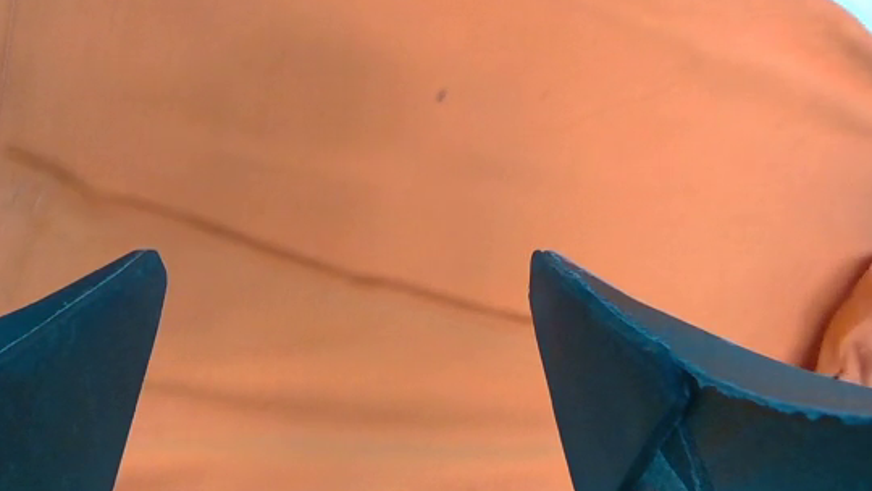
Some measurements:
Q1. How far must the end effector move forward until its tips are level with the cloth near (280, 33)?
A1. Something like 9.6 cm.

